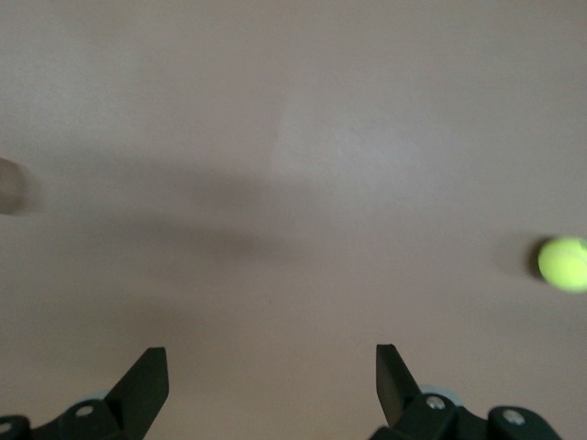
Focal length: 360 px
[request] How far does the hand have to reach forward to get level with the tennis ball at (563, 256)?
(a) 0.164 m
(b) 0.274 m
[reply] b
[request] Is it a move to the right to line the TCP up with the tennis ball at (563, 256)?
(a) No
(b) Yes
[reply] b
